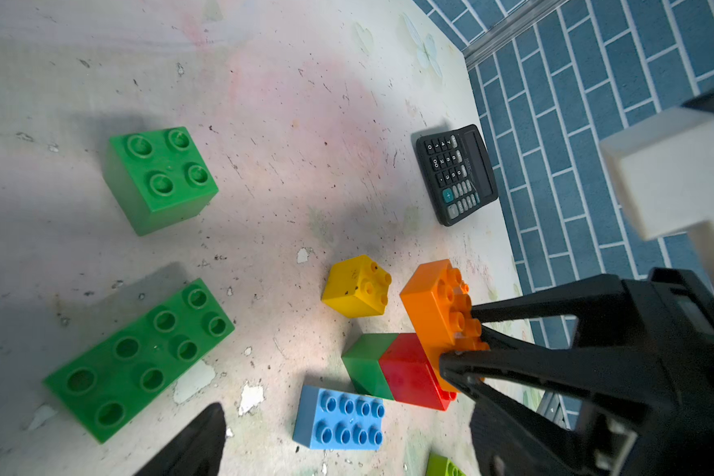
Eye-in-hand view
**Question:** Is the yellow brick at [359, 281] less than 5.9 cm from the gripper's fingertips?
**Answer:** Nope.

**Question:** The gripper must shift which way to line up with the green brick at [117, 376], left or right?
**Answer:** Left.

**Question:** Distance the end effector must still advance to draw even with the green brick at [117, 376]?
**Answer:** 1.4 cm.

